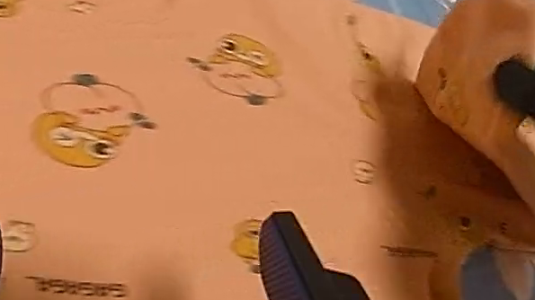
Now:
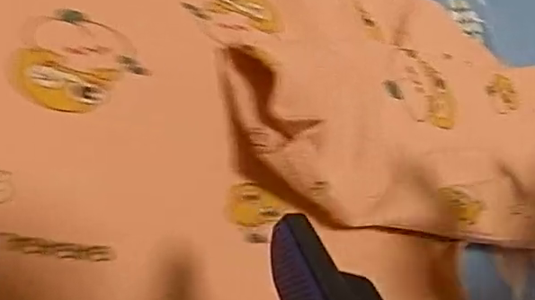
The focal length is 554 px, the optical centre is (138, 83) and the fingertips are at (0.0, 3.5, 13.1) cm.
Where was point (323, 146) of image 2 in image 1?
[323, 181]
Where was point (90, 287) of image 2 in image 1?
out of view
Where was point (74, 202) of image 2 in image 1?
[92, 247]
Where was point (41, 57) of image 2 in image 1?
[59, 120]
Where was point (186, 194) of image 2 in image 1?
[194, 233]
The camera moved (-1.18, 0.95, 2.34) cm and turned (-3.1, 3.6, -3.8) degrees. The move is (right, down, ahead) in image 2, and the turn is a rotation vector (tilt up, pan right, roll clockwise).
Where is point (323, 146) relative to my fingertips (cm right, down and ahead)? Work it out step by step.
Same point in image 1: (323, 181)
Lens distortion: small
Without the rotation = (323, 181) rotated by (3.1, -3.6, 3.8) degrees = (278, 159)
Shift in x = 278 − 323 = -45 px
Pixels from centre = 278 − 138 = 140 px
Depth = (focal length × move right − pixels from centre × move ahead) / shift = (554 × (-1.18) − 140 × 2.34) / (-45) = (-653.72 − 327.6) / (-45) = -981.32 / (-45) = 21.8 cm
Right of the camera ≈ 7.6 cm
Down from the camera ≈ 2.6 cm
From the fingertips = (right, down, depth) − fingertips = (7.6, 2.6, 21.8) − (0.0, 3.5, 13.1) = (7.6, -0.9, 8.7) cm
Would closing now pinch that exact spot? no
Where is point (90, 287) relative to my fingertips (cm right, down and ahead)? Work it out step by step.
Same point in image 1: out of view, so can't triangulate
Estimated depth ≈ 15.9 cm
Right of the camera ≈ -1.4 cm
Down from the camera ≈ 6.2 cm
From the fingertips = (right, down, depth) − fingertips = (-1.4, 6.2, 15.9) − (0.0, 3.5, 13.1) = (-1.4, 2.7, 2.8) cm
Would closing now pinch that exact spot? no
